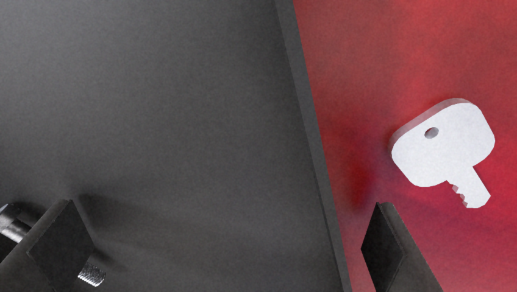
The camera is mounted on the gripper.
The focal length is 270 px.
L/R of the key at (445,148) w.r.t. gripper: right
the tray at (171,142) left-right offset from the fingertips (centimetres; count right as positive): -1.5
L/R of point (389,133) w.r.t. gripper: right
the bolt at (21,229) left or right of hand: left
